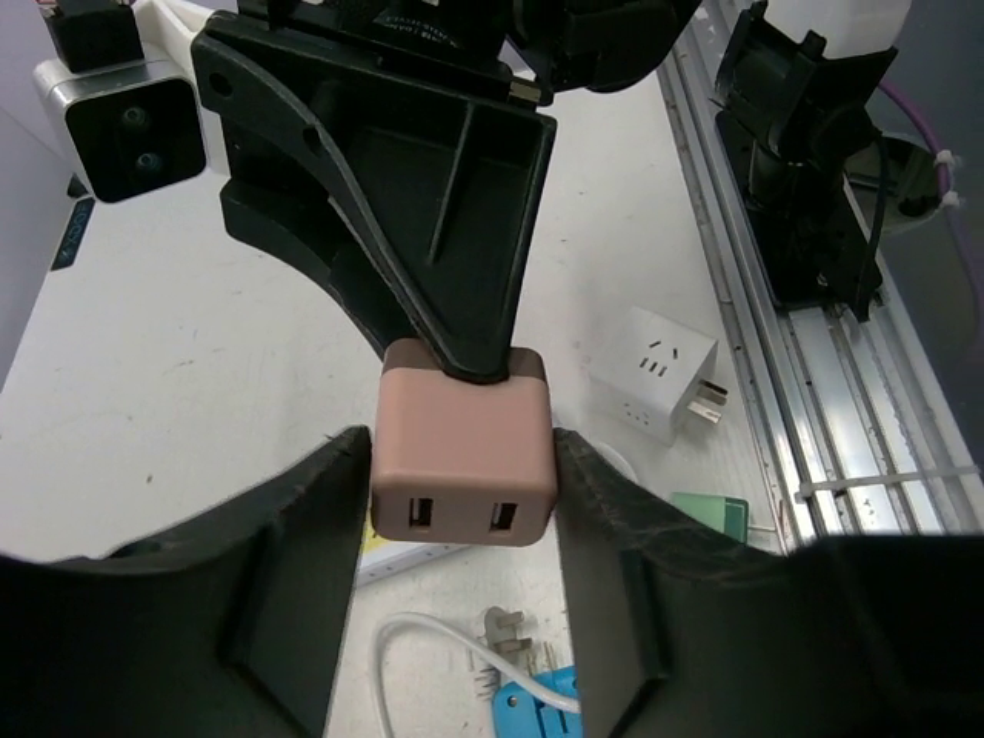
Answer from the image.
- If the brown plug is pushed straight away from the white adapter, which way does the brown plug slide in the image, left or right?
[A] right
[B] left
- [B]
- If the robot shifts sideways to the camera's left, does it go toward or away from the white adapter?
[A] toward
[B] away from
- [B]
